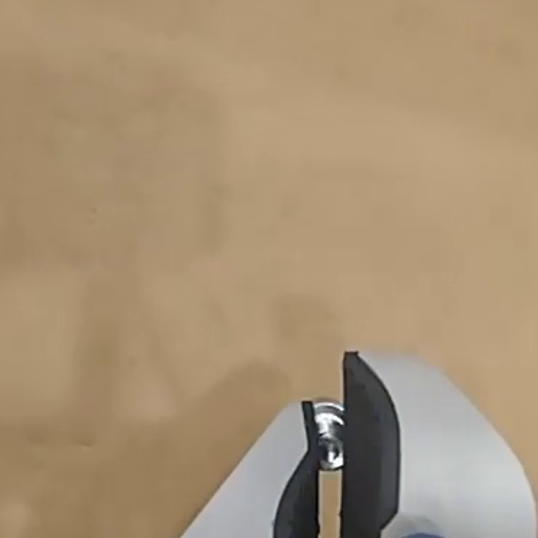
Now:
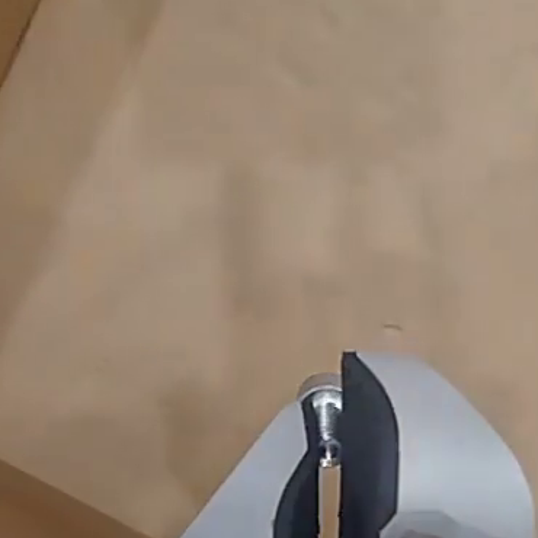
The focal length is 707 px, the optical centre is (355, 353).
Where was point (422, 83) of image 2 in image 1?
[166, 509]
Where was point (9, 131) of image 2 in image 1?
out of view
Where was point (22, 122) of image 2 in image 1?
out of view
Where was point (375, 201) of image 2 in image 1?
out of view
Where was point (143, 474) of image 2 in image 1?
out of view
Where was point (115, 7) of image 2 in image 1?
out of view
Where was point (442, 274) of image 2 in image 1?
out of view
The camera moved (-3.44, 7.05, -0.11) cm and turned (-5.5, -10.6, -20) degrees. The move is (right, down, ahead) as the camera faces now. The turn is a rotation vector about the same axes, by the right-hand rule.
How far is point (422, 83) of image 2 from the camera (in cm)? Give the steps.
Match in image 1: (166, 509)
Lens distortion: small
With the camera's turn undone = (166, 509) rotated by (5.5, 10.6, 20) degrees = (272, 388)
Parallax in y = 388 - 83 = 305 px
Pixels from centre = 388 - 353 = 35 px
Depth = (focal length × move down - pixels from centre × move ahead) / parallax = (707 × 7.05 - 35 × (-0.11)) / 305 = (4984.35 - (-3.85)) / 305 = 4988.2 / 305 = 16.4 cm
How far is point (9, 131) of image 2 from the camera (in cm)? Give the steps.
Match in image 1: out of view, so can't triangulate
Estimated depth ≈ 15.7 cm
